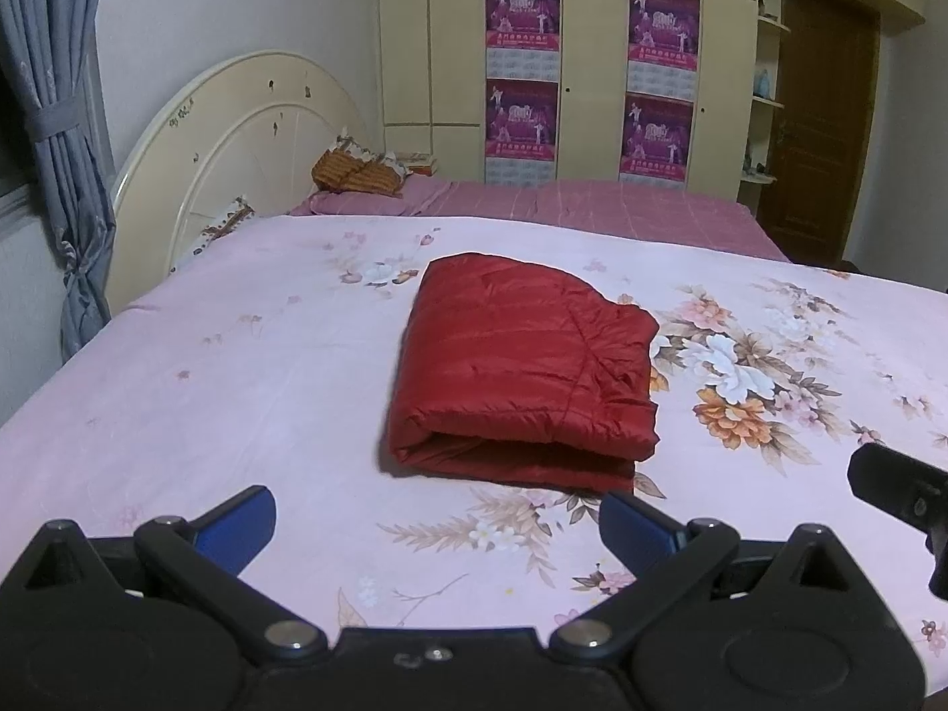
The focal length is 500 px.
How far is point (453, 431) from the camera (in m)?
0.377
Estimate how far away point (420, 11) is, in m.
2.095
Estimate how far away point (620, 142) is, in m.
2.333
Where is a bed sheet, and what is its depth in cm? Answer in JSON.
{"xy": [252, 368], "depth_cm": 52.6}
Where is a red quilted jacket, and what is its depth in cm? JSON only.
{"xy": [523, 380], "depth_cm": 39.4}
